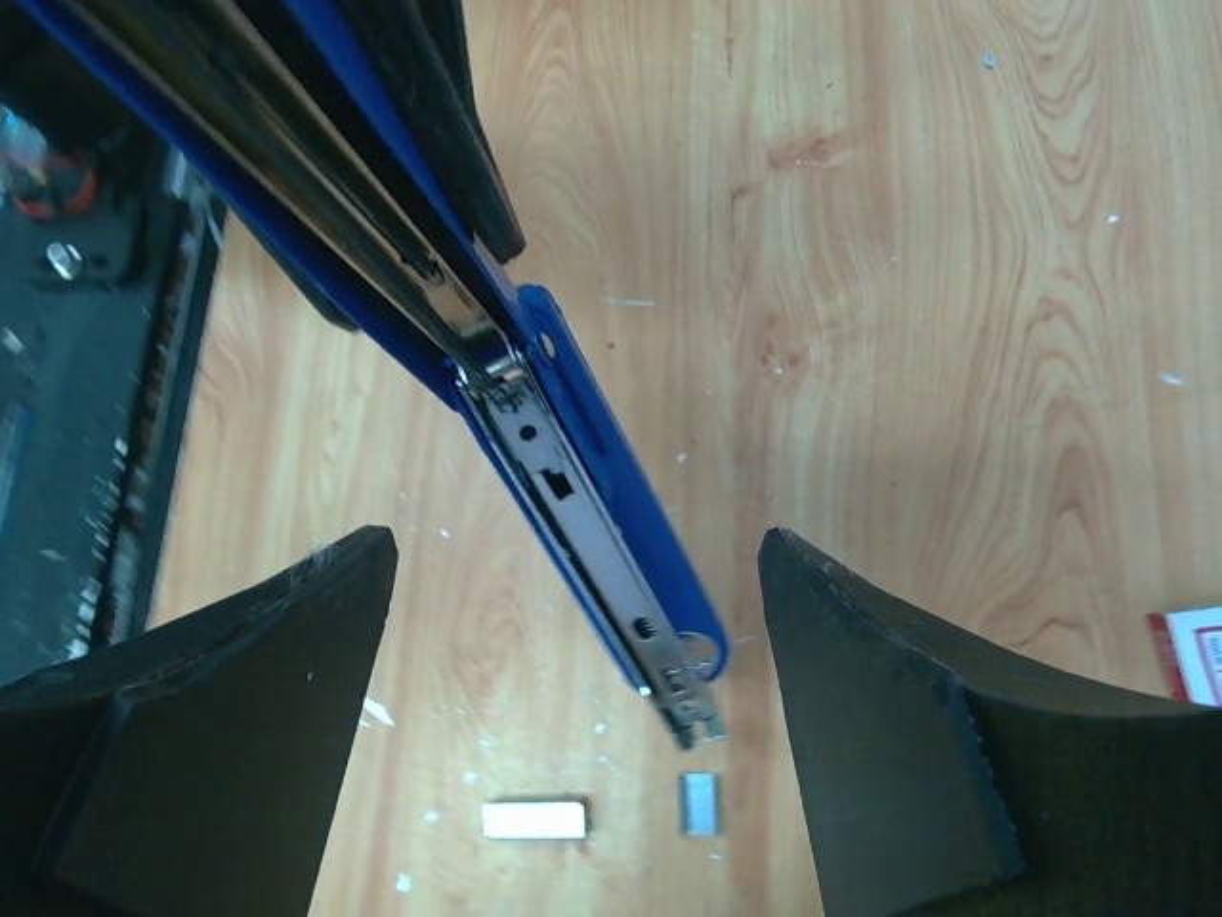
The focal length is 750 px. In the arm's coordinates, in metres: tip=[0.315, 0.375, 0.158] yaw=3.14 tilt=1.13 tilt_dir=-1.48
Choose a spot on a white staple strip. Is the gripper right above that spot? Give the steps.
White staple strip: at (533, 820)
Spot straight below the gripper: (602, 566)
Offset right in the image ~ -0.050 m
Offset up in the image ~ -0.082 m
Image right, in the arm's axes = (cos(yaw), sin(yaw)) = (cos(3.14), sin(3.14)) = (-1.000, 0.002)
Image up, in the arm's axes = (-sin(yaw), cos(yaw)) = (-0.002, -1.000)
Move = offset right * image right + offset up * image up = -0.050 * (-1.000, 0.002) + (-0.082) * (-0.002, -1.000) = (0.050, 0.082) m
New position = tip + move = (0.315, 0.375) + (0.050, 0.082) = (0.365, 0.457) m
Distance to move = sqrt(0.050**2 + 0.082**2) = 0.096 m
Lined up (within 0.02 m)? 0.096 >= 0.02, so no
